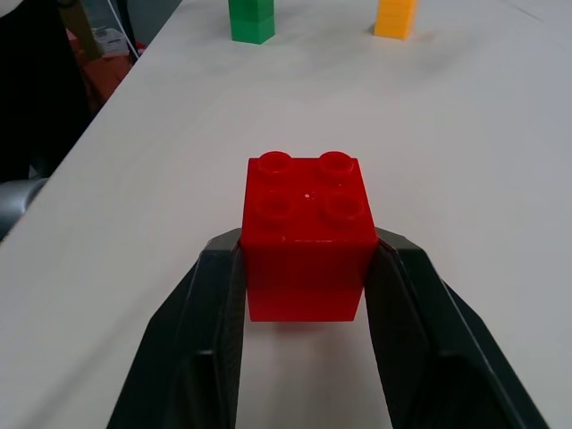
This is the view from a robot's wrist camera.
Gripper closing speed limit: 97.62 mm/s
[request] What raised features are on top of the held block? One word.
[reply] Studs
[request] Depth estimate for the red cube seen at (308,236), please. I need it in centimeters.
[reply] Approximately 8.0 centimetres.
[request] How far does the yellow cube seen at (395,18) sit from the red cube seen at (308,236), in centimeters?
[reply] Roughly 29.1 centimetres.
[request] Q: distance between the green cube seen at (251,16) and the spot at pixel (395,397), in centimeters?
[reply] Looks like 30.2 centimetres.
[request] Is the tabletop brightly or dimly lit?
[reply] Fairly brightly lit
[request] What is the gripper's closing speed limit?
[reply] 97.62 mm/s
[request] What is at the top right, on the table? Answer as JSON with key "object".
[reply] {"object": "yellow-orange block"}
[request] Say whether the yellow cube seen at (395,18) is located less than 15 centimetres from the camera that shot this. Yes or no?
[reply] no
